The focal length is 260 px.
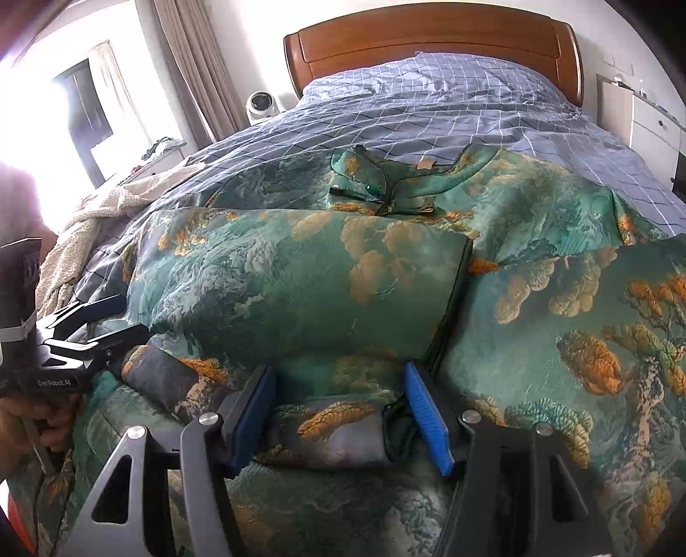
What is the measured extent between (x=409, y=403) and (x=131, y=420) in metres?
0.13

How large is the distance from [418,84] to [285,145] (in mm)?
846

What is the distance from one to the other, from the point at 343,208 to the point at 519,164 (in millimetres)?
158

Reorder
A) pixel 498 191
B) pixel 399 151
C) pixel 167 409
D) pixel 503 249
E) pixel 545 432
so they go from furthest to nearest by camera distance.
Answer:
1. pixel 399 151
2. pixel 498 191
3. pixel 503 249
4. pixel 167 409
5. pixel 545 432

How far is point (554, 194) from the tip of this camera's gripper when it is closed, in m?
0.19

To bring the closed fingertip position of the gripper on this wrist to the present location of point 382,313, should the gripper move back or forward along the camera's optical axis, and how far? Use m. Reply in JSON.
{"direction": "back", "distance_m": 0.023}

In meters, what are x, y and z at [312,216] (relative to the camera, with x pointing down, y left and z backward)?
(-0.040, 0.013, -0.129)

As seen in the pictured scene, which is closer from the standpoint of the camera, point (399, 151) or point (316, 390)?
point (316, 390)

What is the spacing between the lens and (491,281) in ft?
0.35

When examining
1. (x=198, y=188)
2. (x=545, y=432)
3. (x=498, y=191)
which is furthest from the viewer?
(x=198, y=188)

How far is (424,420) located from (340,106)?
0.99m

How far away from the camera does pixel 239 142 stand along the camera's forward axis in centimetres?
62.7

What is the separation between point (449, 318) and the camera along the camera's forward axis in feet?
0.34

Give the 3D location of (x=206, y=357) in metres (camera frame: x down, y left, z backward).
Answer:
(0.030, 0.064, -0.116)

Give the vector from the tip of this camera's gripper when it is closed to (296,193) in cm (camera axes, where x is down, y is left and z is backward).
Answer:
(-12.3, 3.6, -8.1)

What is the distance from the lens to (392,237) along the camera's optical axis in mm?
114

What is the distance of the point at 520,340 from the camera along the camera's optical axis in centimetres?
8.4

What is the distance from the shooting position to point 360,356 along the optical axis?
105mm

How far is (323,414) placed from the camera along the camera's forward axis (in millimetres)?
87

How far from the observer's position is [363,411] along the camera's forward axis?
0.09m

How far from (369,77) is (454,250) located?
52.75 inches

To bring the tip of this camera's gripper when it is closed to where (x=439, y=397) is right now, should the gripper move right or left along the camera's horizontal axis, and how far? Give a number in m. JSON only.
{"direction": "right", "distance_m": 0.032}

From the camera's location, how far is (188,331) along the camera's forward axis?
11.9 cm

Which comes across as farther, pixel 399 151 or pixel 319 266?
pixel 399 151

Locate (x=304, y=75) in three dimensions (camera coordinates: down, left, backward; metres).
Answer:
(-1.396, 0.210, -1.238)

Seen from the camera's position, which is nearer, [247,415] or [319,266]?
[247,415]

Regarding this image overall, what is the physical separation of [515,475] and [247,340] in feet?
0.38
